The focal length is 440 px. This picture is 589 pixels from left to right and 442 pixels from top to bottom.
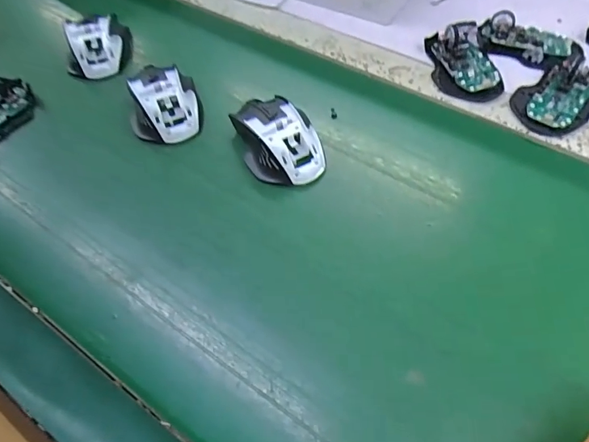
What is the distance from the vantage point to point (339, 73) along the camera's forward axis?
19.92 inches

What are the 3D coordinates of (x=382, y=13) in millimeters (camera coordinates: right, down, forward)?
(113, -266, 562)

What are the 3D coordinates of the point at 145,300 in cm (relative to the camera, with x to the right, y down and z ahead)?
(-11.7, 6.2, 34.4)

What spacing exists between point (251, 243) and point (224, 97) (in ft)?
0.62

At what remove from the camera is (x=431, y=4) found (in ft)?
1.93

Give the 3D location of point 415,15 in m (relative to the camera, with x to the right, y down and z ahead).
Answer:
(0.160, -0.272, 0.582)

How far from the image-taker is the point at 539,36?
523 millimetres

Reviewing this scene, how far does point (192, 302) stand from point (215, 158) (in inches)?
6.33

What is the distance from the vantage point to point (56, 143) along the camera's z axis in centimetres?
47.2

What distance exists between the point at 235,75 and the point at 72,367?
1.144 ft

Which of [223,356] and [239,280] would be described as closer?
[223,356]

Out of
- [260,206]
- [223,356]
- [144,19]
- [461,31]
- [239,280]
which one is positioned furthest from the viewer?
[144,19]

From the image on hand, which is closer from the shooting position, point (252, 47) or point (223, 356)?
point (223, 356)

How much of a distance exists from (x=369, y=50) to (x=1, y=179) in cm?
42.6

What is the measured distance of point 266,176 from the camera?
413 mm

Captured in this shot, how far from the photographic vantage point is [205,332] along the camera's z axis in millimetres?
333

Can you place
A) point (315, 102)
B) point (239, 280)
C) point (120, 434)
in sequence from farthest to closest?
point (315, 102) > point (239, 280) > point (120, 434)

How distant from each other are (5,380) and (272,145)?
27.6 cm

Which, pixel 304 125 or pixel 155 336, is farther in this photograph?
pixel 304 125

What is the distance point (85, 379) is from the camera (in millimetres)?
313

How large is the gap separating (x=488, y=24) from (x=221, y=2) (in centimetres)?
34.9

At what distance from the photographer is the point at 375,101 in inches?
18.84

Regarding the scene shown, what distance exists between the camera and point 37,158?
46.0 cm
